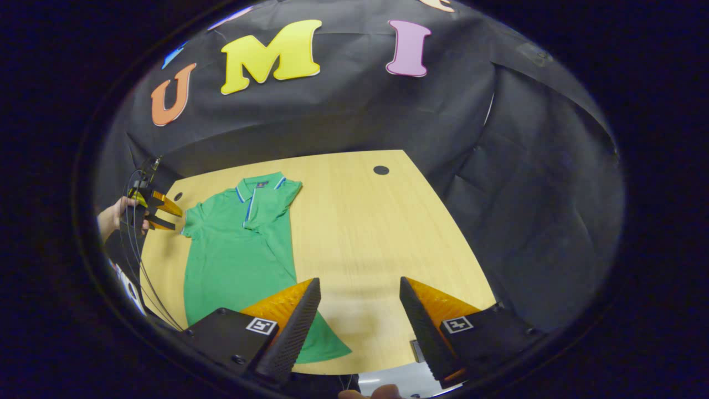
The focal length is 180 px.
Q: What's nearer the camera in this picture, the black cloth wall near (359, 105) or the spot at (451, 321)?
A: spot at (451, 321)
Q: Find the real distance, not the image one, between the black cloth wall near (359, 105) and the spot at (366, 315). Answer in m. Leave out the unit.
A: 0.651
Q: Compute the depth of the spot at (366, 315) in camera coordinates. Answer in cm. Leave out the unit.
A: 25.7
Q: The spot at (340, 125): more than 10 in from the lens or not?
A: yes
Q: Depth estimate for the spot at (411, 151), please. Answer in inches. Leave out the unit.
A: 27.5
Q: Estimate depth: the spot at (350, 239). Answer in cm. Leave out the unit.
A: 37.9
